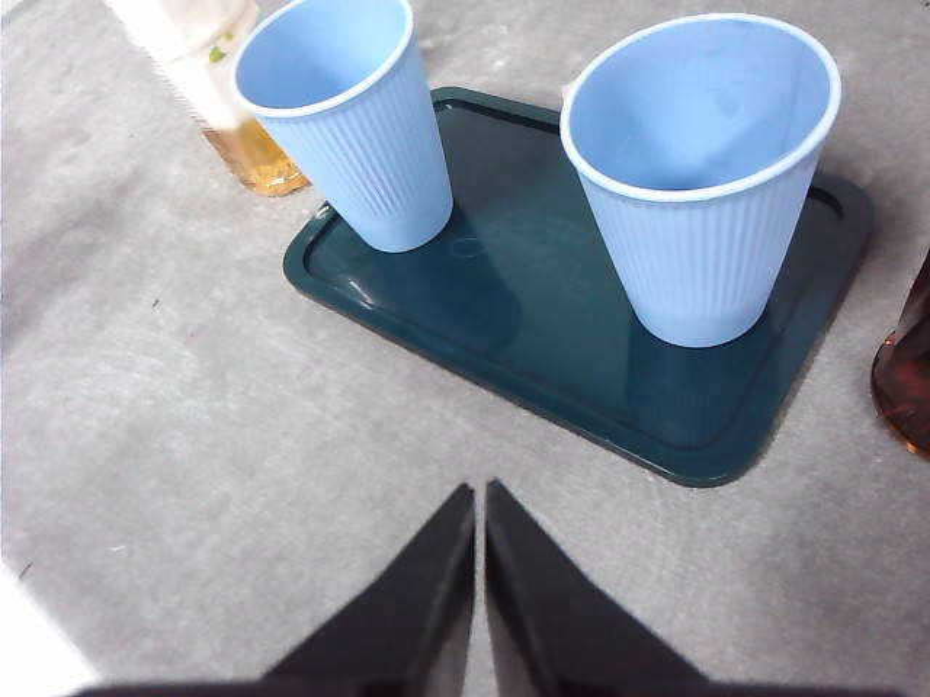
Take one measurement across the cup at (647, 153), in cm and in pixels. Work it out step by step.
Actual span ≈ 8.2 cm
Endpoints: (561, 122), (799, 209)
Apparent span = √((799 − 561)² + (209 − 122)²) = 253 px
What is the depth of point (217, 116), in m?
0.36
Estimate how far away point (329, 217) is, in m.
0.38
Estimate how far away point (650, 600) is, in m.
0.24
